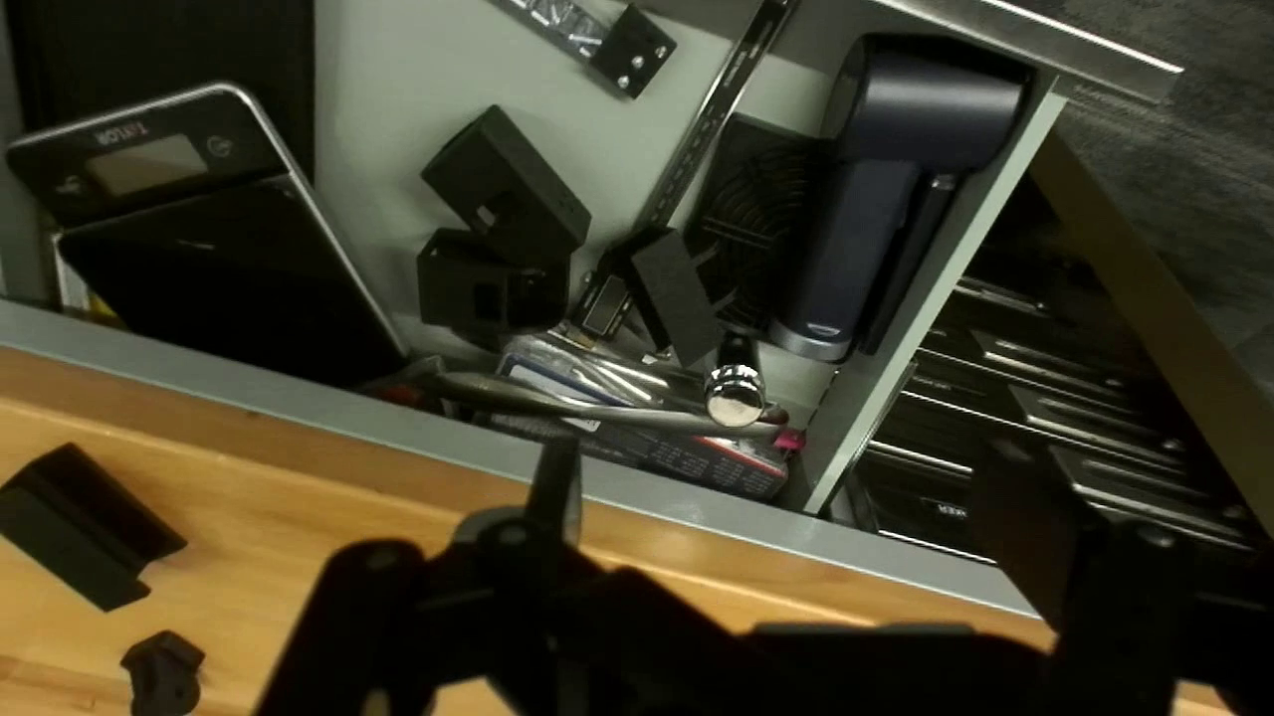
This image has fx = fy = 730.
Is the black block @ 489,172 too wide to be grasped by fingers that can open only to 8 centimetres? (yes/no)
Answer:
No
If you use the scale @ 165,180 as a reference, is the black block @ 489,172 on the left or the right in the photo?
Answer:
Right
